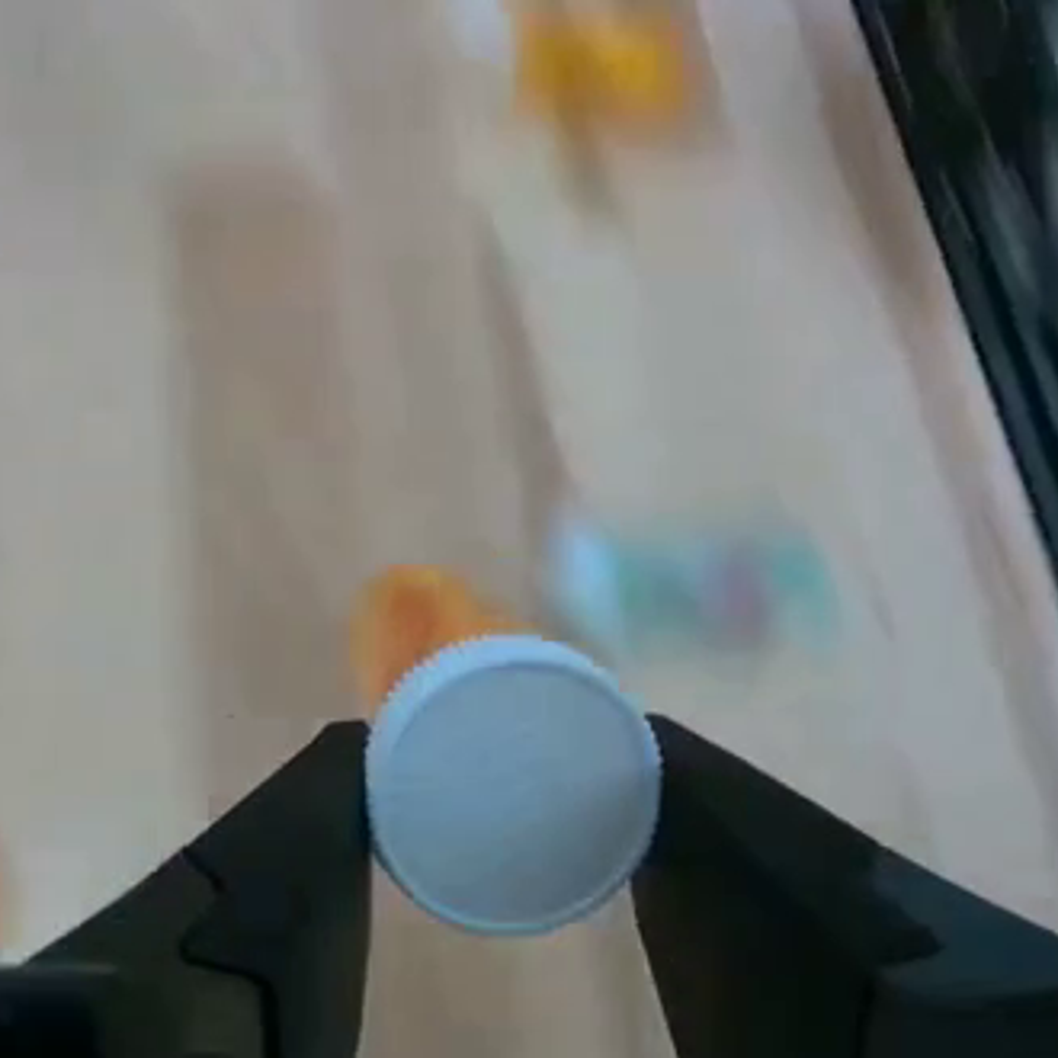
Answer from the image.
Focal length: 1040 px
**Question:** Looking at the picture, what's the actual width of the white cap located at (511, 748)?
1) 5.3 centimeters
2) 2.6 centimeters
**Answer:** 2) 2.6 centimeters

